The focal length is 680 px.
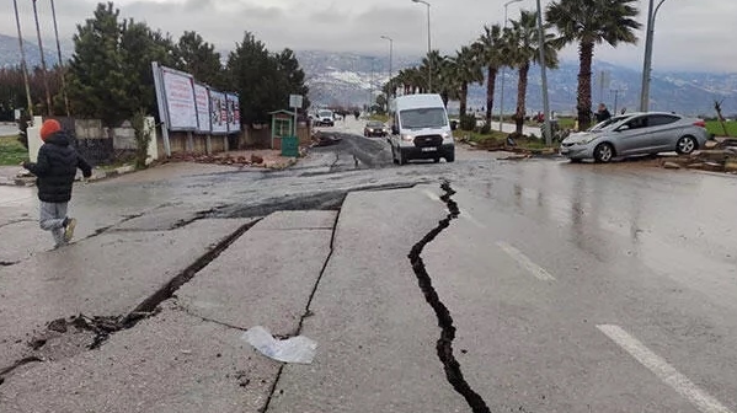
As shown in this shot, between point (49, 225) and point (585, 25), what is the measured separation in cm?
2896

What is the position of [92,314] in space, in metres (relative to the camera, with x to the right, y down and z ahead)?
(-2.12, 0.83, 5.23)

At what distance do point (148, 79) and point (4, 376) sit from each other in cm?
3063

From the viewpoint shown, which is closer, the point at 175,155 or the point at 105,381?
the point at 105,381

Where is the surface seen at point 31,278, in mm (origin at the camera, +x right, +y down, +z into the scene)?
(-3257, 697, 6581)

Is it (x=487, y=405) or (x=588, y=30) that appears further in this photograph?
(x=588, y=30)

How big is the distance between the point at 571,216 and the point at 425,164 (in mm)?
12659

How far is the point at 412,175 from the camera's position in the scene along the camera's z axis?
17279 millimetres

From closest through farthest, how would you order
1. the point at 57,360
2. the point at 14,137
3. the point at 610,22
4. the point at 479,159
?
the point at 57,360 → the point at 479,159 → the point at 610,22 → the point at 14,137

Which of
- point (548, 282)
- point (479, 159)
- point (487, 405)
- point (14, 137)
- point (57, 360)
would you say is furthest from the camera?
point (14, 137)

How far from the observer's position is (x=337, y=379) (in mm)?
3871

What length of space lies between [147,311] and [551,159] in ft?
67.3

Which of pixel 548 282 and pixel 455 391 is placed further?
pixel 548 282

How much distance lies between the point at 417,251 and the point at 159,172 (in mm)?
16615

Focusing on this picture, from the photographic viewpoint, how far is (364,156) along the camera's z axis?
3251 cm

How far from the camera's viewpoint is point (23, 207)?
12987mm

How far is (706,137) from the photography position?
838 inches

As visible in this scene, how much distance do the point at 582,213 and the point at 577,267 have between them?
12.7 feet

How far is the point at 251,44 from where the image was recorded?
1864 inches

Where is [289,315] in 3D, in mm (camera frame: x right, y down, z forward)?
(-598, 828, 5141)

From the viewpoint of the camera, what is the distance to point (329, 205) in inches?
459

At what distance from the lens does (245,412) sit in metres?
3.45

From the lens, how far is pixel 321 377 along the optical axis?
12.8 ft
